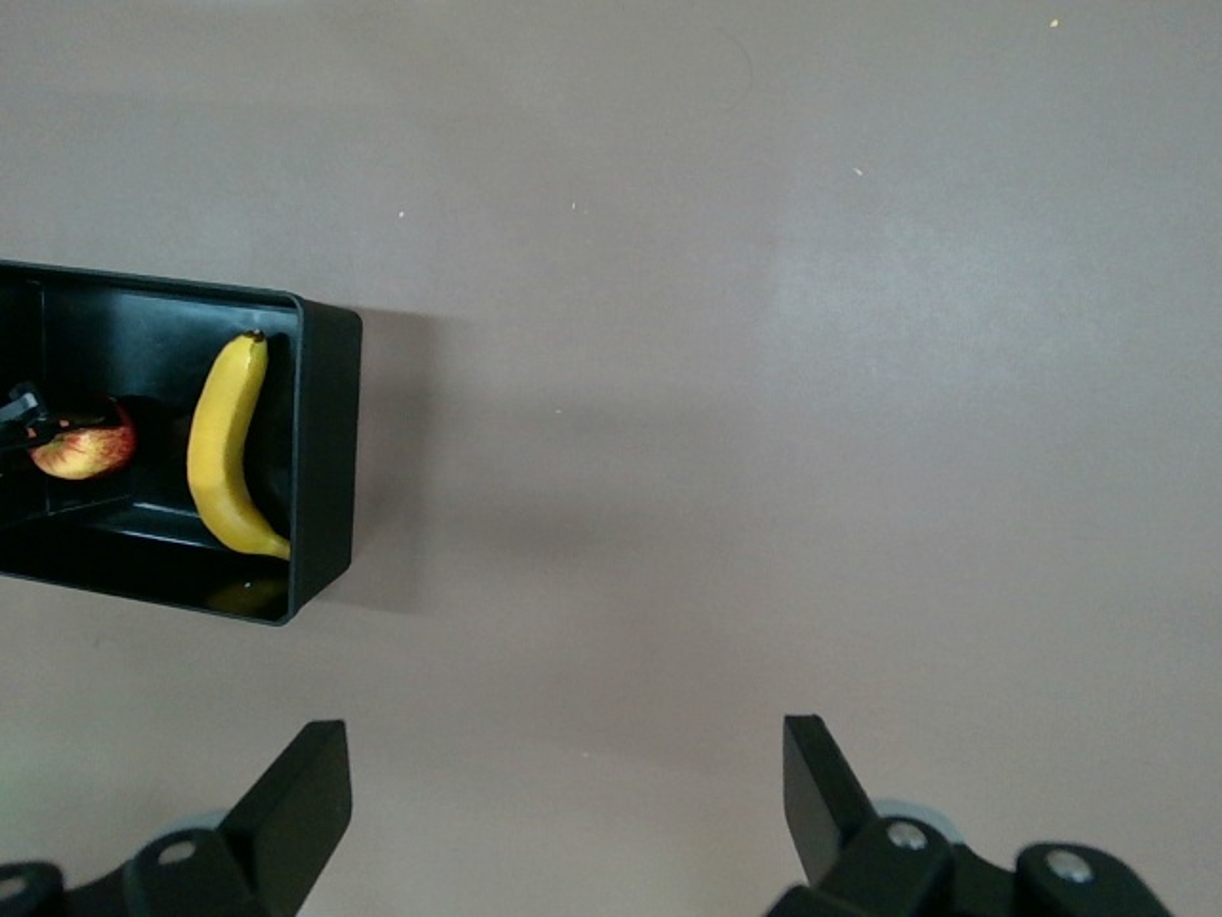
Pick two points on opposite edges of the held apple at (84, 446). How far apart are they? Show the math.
Actual span ≈ 4.1 cm
Opposite edges: (77, 429), (97, 476)
Span in the image = sqrt((97 - 77)^2 + (476 - 429)^2) = 51 px
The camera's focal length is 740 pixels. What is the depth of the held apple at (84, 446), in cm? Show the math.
Distance from the camera = focal length * actual span / span in the image = 740 * 4.1 / 51 = 59.5 cm
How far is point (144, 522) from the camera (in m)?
0.660
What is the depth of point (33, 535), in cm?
62.7
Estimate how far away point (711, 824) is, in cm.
61.5
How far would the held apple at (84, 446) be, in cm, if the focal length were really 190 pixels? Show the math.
Distance from the camera = focal length * actual span / span in the image = 190 * 4.1 / 51 = 15.3 cm
